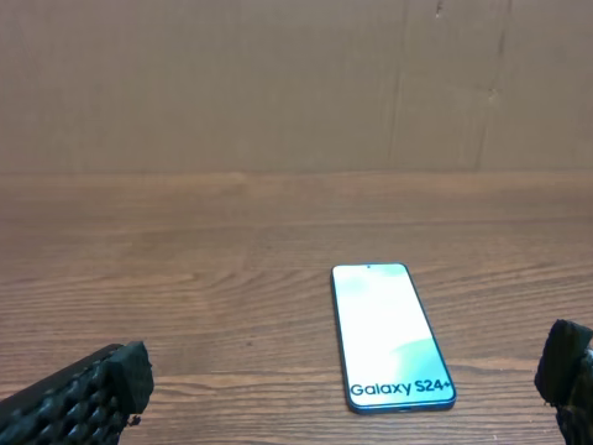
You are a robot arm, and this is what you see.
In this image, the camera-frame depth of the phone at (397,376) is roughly 29.0 cm.
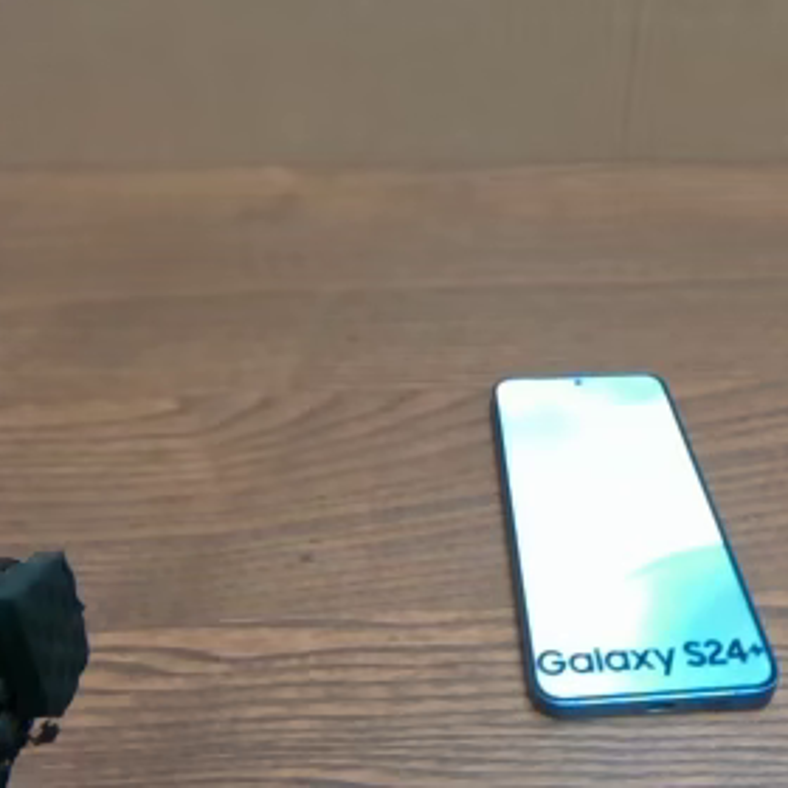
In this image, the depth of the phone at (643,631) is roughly 29.0 cm.
